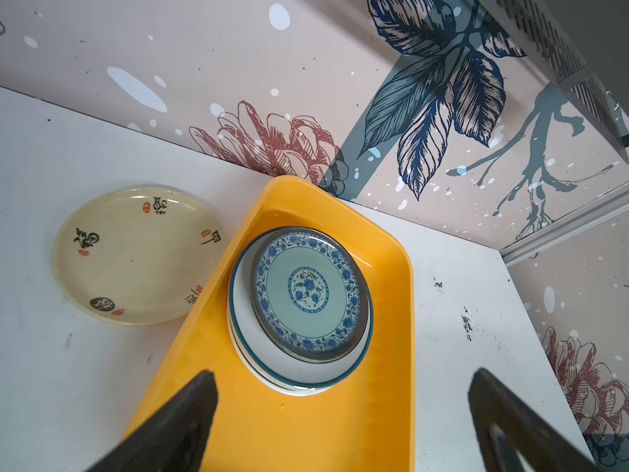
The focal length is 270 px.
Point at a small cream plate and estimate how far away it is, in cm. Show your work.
Position in the image: (137, 255)
Edges: (104, 320), (166, 187)
Size in the image = sqrt((166 - 104)**2 + (320 - 187)**2) = 147 px
True size ~ 14.9 cm
Depth = focal length * true size / size in the image = 270 * 14.9 / 147 = 27.4 cm
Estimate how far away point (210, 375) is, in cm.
9.2
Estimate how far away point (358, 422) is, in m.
0.321
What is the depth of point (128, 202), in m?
0.297
